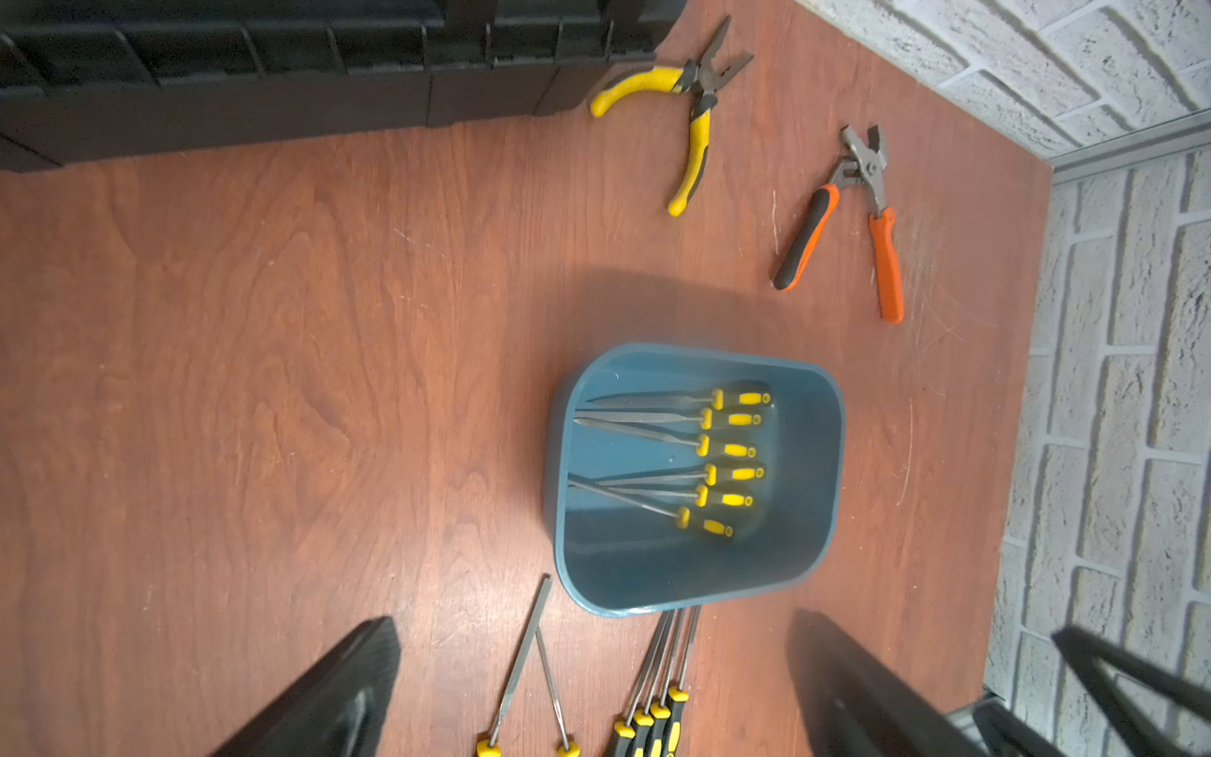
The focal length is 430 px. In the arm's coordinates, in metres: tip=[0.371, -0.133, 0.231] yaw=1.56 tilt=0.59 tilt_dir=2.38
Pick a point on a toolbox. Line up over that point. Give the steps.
Toolbox: at (632, 566)
Spot straight below the gripper: (466, 453)
Gap right in the image ~ 0.114 m
Gap up in the image ~ -0.084 m
Image right, in the arm's axes = (cos(yaw), sin(yaw)) = (cos(1.56), sin(1.56)) = (0.011, 1.000)
Image up, in the arm's axes = (-sin(yaw), cos(yaw)) = (-1.000, 0.011)
Move = gap right * image right + gap up * image up = 0.114 * (0.011, 1.000) + (-0.084) * (-1.000, 0.011) = (0.085, 0.113) m
Target = tip + move = (0.371, -0.133) + (0.085, 0.113) = (0.456, -0.020) m
Length of the move = sqrt(0.085**2 + 0.113**2) = 0.141 m
Lined up before moving (within 0.02 m)? 0.141 >= 0.02, so no
